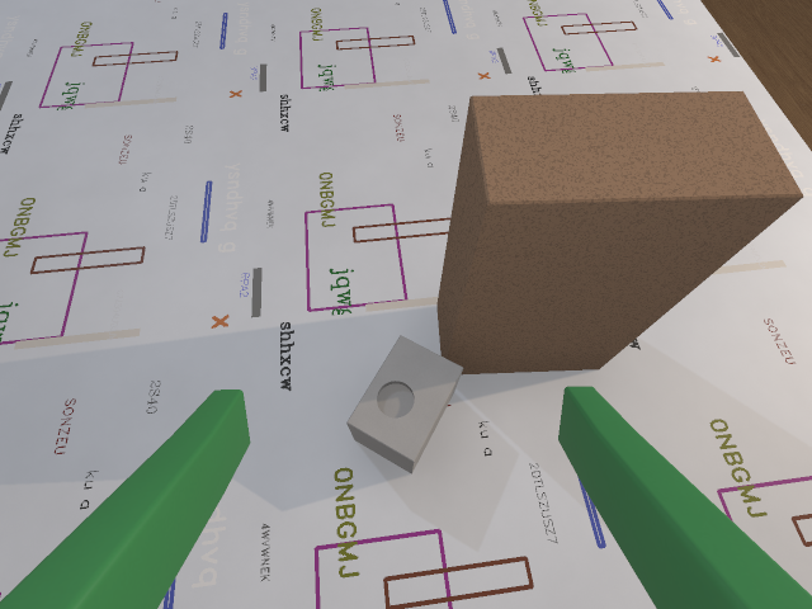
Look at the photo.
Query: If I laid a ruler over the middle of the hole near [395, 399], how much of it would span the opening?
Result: about 0.9 inches
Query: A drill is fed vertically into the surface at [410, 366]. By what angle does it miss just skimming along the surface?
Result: about 90 deg
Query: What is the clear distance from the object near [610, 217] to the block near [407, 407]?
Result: about 0.3 inches
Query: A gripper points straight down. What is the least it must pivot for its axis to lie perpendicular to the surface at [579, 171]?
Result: about 0 deg
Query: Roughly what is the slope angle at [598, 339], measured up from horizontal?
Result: about 90 deg
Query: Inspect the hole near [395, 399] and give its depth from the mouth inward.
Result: about 0.2 inches
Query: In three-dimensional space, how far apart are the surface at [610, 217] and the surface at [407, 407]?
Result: about 6.0 inches
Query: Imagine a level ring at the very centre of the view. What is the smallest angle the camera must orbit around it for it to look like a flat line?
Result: about 63 deg
